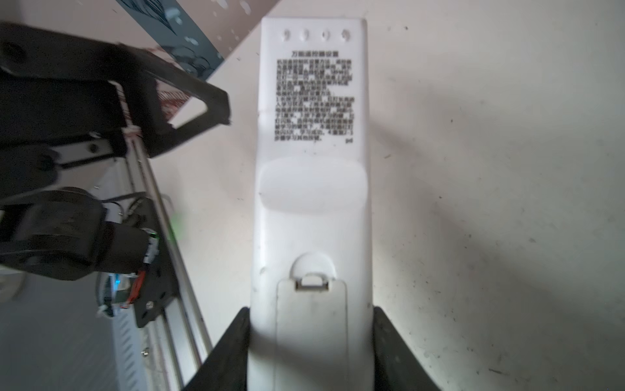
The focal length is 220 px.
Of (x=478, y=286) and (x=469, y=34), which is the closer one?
(x=478, y=286)

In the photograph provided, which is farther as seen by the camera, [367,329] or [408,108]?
[408,108]

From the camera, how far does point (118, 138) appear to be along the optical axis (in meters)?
0.156

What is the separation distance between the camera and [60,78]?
0.382 feet

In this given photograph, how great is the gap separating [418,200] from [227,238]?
0.241 meters

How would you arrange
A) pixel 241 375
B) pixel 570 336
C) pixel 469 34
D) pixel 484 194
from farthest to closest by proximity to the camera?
1. pixel 469 34
2. pixel 484 194
3. pixel 570 336
4. pixel 241 375

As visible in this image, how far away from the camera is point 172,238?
0.344 m

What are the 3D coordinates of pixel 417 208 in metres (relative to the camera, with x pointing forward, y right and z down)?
(0.217, 0.104, 0.015)

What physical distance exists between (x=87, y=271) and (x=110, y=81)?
236 mm

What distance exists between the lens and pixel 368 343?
77mm

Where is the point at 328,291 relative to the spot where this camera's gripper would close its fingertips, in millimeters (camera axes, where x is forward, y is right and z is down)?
(-17, 7, -18)

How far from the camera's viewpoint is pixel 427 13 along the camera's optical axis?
301 mm

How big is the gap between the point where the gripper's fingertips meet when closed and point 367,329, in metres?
0.027

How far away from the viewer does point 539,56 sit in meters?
0.222

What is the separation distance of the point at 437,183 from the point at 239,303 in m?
0.249

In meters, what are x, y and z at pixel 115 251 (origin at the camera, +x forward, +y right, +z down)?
(0.286, -0.256, 0.073)

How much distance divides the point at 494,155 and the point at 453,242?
3.47 inches

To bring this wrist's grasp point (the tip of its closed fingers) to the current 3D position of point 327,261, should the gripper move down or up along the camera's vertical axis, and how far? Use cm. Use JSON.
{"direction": "up", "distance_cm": 2.7}

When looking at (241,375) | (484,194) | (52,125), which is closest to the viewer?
(241,375)

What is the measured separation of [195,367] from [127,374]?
11.1 cm

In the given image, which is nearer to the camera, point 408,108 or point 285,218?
point 285,218

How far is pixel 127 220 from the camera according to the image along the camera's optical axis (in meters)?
0.386

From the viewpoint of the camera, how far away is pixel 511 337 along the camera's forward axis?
0.159 meters

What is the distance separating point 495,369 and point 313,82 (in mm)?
218

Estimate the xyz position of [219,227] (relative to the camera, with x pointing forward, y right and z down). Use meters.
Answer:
(0.312, -0.130, 0.048)

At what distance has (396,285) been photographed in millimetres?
200

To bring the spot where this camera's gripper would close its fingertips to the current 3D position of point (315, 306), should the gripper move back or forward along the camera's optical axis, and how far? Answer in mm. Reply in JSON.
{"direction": "back", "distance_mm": 19}
